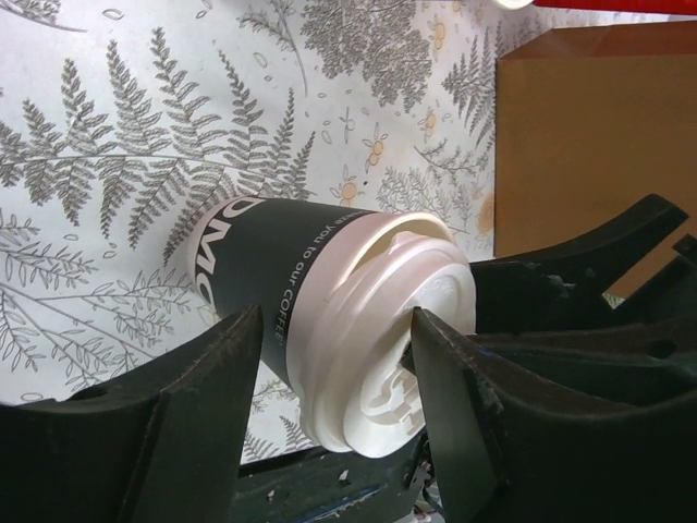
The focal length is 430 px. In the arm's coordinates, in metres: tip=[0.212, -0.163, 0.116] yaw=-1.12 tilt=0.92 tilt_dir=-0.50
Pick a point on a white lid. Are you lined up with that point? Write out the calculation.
White lid: at (362, 402)
Going straight down, the gripper lands at: (336, 317)
Gap right in the picture: about -0.005 m, after correcting for the viewing angle (in raw pixels, the point is right of the landing spot)
Gap up in the picture: about -0.026 m
Picture right, in the arm's axes = (cos(yaw), sin(yaw)) = (cos(-1.12), sin(-1.12)) = (0.436, -0.900)
Picture up, in the arm's axes = (-sin(yaw), cos(yaw)) = (0.900, 0.436)
Move = gap right * picture right + gap up * picture up = -0.005 * (0.436, -0.900) + (-0.026) * (0.900, 0.436) = (-0.026, -0.007) m
Target = tip + move = (0.212, -0.163) + (-0.026, -0.007) = (0.186, -0.170) m
Distance to move = sqrt((-0.026)^2 + (-0.007)^2) = 0.027 m
Lined up (within 0.02 m)? 0.027 >= 0.02, so no
